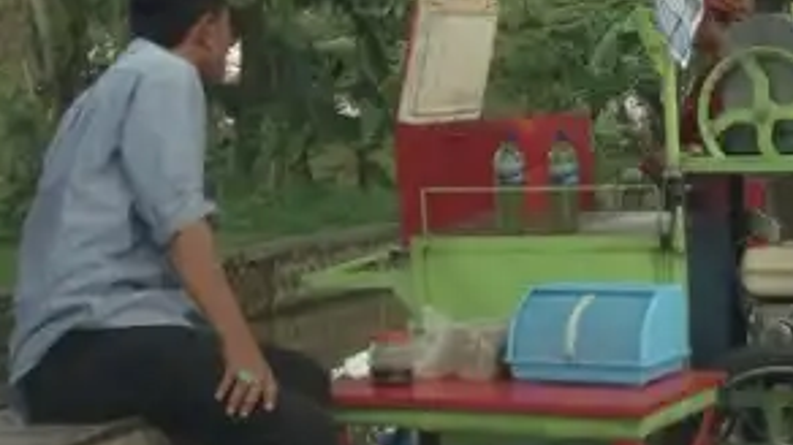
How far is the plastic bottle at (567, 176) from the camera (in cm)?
607.0
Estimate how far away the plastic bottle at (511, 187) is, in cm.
587.1
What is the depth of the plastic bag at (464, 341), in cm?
541.8
